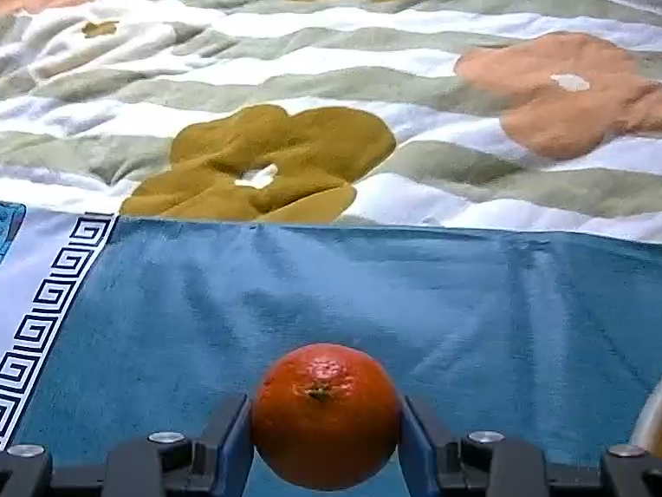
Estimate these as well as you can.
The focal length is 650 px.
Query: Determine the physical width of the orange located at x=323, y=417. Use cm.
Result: About 2.9cm.
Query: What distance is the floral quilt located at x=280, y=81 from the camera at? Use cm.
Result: It's roughly 80.3cm from the lens.
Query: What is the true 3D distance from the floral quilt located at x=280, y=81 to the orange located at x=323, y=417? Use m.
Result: Estimated: 0.731m.
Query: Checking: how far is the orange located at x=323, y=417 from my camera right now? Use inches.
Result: Looks like 4.7in.
